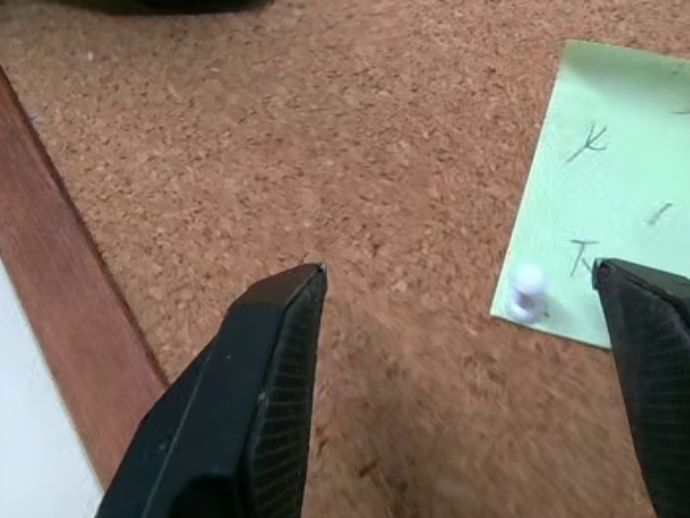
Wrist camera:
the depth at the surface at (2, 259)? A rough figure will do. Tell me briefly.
14 cm.
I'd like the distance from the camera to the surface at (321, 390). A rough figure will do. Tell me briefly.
Maybe 12 cm.
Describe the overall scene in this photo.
A black two-fingered gripper is positioned over a brown cork surface with a reddish-brown wooden edge on the left. A pale green piece of paper with handwritten marks is on the cork at the right, with a white pin near its corner. A white surface shows beyond the wooden edge at the lower left.
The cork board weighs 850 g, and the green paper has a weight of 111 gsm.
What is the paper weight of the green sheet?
The green sheet has a paper weight of 111 gsm.
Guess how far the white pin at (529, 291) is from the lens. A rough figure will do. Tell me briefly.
Depth: 11 cm.
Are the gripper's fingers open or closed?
The gripper is open, with a wide gap between its fingers.
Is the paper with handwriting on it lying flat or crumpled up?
Lying flat
